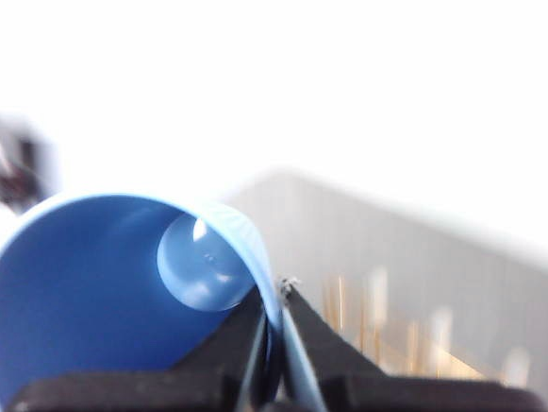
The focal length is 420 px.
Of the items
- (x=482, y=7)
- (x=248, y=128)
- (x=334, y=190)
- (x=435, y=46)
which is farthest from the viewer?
(x=248, y=128)

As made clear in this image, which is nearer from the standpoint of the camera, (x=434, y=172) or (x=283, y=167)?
(x=434, y=172)

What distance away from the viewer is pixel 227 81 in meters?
1.071

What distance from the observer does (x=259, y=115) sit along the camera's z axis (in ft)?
3.592

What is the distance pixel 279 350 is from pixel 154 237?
0.104 metres

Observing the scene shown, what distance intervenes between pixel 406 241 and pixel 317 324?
0.774 m

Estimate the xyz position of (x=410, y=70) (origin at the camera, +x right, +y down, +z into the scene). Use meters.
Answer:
(0.243, -0.241, 0.759)

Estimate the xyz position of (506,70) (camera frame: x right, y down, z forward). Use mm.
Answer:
(353, -206, 648)

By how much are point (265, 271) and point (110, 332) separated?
0.086 meters

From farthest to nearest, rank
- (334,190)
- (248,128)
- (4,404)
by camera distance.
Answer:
(248,128) > (334,190) > (4,404)

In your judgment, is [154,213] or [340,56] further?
[340,56]

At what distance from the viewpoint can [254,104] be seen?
3.566 feet

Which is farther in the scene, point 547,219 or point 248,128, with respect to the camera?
point 248,128

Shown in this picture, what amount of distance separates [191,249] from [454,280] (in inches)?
25.13

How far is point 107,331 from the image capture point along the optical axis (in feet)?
0.534

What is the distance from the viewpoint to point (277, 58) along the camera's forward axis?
0.952 m

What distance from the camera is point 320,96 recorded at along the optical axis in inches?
36.63

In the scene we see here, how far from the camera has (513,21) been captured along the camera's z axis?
607mm

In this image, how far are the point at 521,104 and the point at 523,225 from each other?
0.722 ft

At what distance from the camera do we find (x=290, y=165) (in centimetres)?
111.2

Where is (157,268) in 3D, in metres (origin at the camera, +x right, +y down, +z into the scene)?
(-0.055, 0.030, 0.201)

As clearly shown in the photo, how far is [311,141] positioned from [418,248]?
36.3 centimetres

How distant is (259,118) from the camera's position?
1.102 meters
